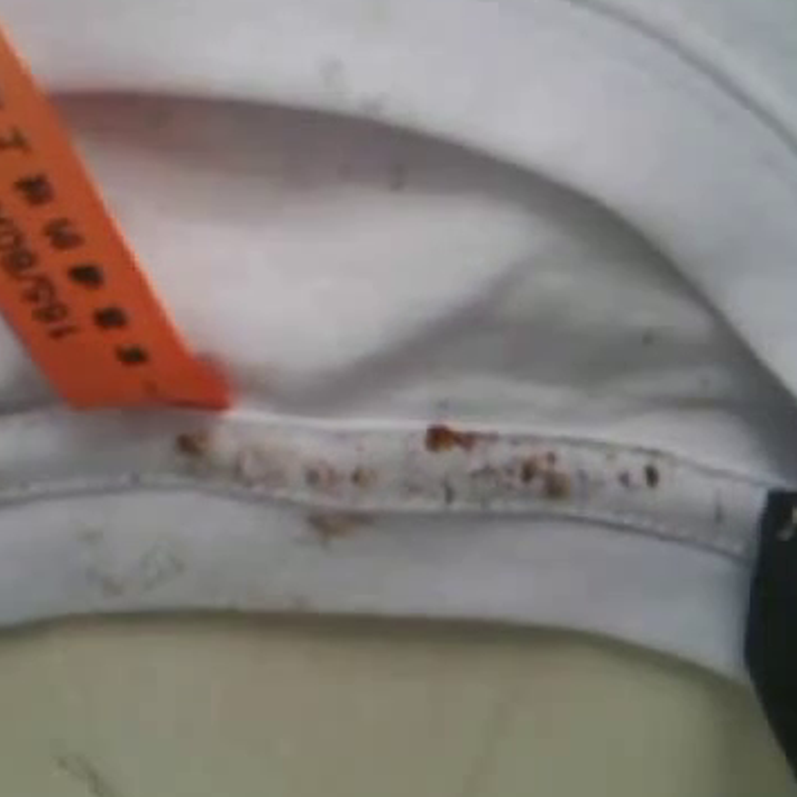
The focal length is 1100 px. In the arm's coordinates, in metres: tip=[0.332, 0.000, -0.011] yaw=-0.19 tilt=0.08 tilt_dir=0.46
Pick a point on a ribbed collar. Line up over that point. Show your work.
Ribbed collar: pixel (342, 539)
Spot straight below the gripper: (327, 552)
Error right in the image: about 0.002 m
Error up in the image: about 0.002 m
Image right, in the arm's axes = (cos(yaw), sin(yaw)) = (cos(-0.19), sin(-0.19)) = (0.982, -0.189)
Image up, in the arm's axes = (-sin(yaw), cos(yaw)) = (0.189, 0.982)
Move = error right * image right + error up * image up = 0.002 * (0.982, -0.189) + 0.002 * (0.189, 0.982) = (0.002, 0.002) m
Target = tip + move = (0.332, 0.000) + (0.002, 0.002) = (0.334, 0.002) m
Length of the move = sqrt(0.002^2 + 0.002^2) = 0.003 m
Lined up before the move (within 0.02 m)? 0.003 < 0.02, so yes
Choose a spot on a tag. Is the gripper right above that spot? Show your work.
Tag: pixel (16, 191)
Spot straight below the gripper: (327, 552)
Error right in the image: about -0.029 m
Error up in the image: about 0.044 m
Image right, in the arm's axes = (cos(yaw), sin(yaw)) = (cos(-0.19), sin(-0.19)) = (0.982, -0.189)
Image up, in the arm's axes = (-sin(yaw), cos(yaw)) = (0.189, 0.982)
Move = error right * image right + error up * image up = -0.029 * (0.982, -0.189) + 0.044 * (0.189, 0.982) = (-0.020, 0.049) m
Target = tip + move = (0.332, 0.000) + (-0.020, 0.049) = (0.312, 0.049) m
Length of the move = sqrt((-0.020)^2 + 0.049^2) = 0.053 m
Lined up (within 0.02 m)? 0.053 >= 0.02, so no
